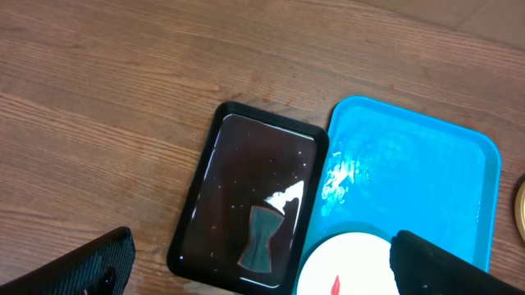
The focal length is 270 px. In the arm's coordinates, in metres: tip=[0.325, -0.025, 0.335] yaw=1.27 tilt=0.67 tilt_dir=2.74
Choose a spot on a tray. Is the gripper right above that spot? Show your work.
Tray: at (413, 168)
Going straight down, the gripper lands at: (244, 213)
Offset right in the image ~ 0.288 m
Offset up in the image ~ 0.077 m
Image right, in the arm's axes = (cos(yaw), sin(yaw)) = (cos(1.27), sin(1.27)) = (0.296, 0.955)
Image up, in the arm's axes = (-sin(yaw), cos(yaw)) = (-0.955, 0.296)
Move = offset right * image right + offset up * image up = 0.288 * (0.296, 0.955) + 0.077 * (-0.955, 0.296) = (0.012, 0.298) m
New position = tip + move = (0.325, -0.025) + (0.012, 0.298) = (0.337, 0.273) m
Length of the move = sqrt(0.012**2 + 0.298**2) = 0.298 m
Lined up (within 0.02 m)? 0.298 >= 0.02, so no
